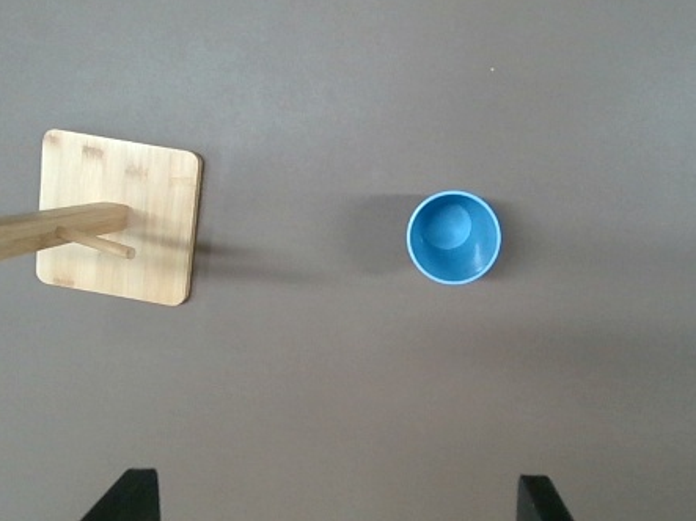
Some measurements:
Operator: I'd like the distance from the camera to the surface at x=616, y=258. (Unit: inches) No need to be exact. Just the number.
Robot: 24
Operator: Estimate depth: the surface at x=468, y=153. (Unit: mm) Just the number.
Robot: 597
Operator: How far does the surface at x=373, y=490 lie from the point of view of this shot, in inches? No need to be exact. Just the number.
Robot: 26
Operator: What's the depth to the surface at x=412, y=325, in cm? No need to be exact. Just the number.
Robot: 63
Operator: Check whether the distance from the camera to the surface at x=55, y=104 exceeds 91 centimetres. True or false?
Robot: false
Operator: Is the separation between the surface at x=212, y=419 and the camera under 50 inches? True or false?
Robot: true
